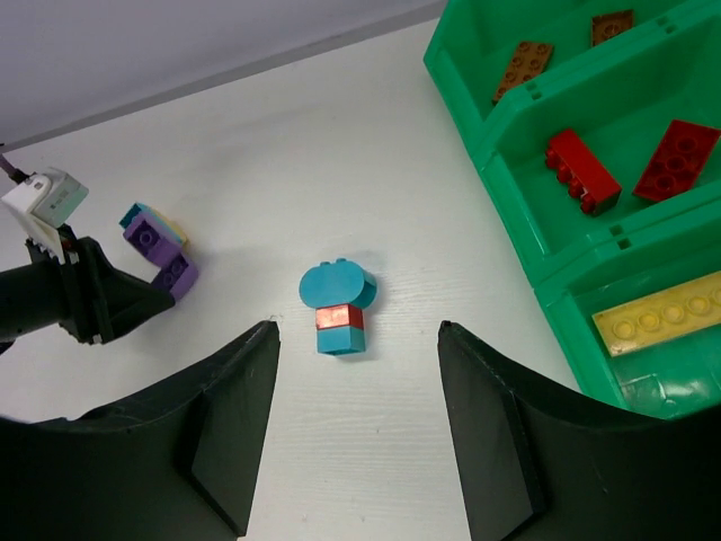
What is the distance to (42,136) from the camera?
0.701 metres

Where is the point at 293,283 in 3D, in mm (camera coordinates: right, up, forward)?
(-62, -15, 439)

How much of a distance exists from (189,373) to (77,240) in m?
0.356

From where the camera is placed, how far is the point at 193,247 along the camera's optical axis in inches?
19.86

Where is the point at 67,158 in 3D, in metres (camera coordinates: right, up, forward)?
(-0.430, 0.164, 0.652)

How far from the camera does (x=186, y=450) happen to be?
0.074m

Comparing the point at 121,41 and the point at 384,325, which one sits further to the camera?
the point at 121,41

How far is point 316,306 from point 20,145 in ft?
2.156

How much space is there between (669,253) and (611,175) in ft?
0.282

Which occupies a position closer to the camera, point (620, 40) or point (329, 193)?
point (620, 40)

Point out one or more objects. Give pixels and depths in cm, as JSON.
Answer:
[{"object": "green tray", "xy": [496, 169], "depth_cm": 34.3}]

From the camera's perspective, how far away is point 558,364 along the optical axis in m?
0.328

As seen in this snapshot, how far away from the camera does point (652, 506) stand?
44 mm

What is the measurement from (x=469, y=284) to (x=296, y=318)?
0.165 meters

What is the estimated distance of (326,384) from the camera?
0.397 meters

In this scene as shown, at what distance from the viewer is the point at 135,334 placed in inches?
19.79

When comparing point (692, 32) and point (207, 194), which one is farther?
point (207, 194)

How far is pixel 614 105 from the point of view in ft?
1.094
